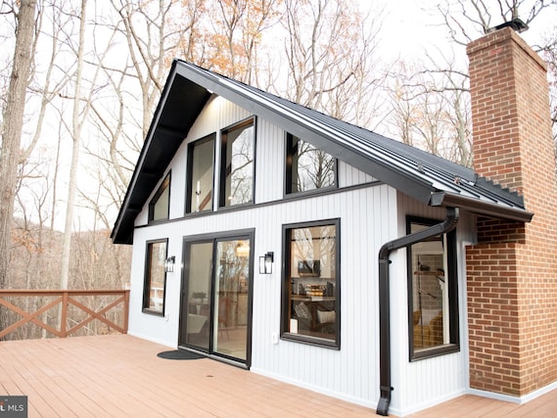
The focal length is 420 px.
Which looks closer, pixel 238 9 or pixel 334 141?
pixel 334 141

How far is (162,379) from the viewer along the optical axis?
521cm

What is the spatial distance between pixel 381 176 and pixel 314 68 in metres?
11.3

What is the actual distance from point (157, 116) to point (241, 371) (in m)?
4.58

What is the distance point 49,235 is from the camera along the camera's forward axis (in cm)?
1765

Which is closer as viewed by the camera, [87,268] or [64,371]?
[64,371]

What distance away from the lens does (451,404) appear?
4368 millimetres

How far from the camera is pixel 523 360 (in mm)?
4523

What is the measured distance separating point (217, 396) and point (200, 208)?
141 inches

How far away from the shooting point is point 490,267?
4.84 m

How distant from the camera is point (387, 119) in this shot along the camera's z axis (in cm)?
1618

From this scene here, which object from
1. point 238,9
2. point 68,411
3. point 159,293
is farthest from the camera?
point 238,9

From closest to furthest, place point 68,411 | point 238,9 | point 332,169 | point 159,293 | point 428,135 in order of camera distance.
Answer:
point 68,411 → point 332,169 → point 159,293 → point 238,9 → point 428,135

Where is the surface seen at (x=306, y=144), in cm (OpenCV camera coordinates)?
(38, -87, 564)

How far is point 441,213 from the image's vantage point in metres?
4.86

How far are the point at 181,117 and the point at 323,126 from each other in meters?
3.69

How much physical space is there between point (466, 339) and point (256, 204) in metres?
3.20

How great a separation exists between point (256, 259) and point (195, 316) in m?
1.88

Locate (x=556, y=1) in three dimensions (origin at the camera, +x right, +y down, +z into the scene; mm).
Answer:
(7718, -5765, 11664)

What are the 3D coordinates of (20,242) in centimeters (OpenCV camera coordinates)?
(-953, 123, 1522)

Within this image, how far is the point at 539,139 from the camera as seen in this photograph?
5.47 metres

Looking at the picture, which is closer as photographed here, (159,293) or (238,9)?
(159,293)

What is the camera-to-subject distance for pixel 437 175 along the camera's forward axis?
431cm
